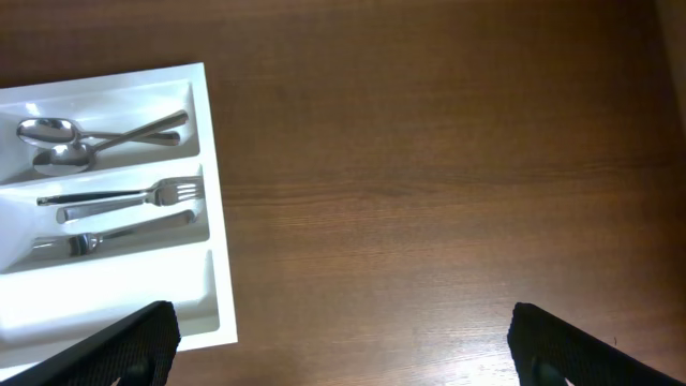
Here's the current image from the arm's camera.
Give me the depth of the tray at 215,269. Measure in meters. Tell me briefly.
The camera is separated from the tray at 215,269 by 0.40 meters.
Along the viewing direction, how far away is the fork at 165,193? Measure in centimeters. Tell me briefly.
The fork at 165,193 has a depth from the camera of 45 centimeters.
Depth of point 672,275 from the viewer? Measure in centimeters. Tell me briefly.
The camera is separated from point 672,275 by 48 centimeters.
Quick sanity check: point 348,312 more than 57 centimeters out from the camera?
No
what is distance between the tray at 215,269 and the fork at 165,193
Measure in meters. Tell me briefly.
Going straight from the tray at 215,269 to the fork at 165,193 covers 0.13 meters.
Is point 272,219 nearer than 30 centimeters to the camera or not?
No
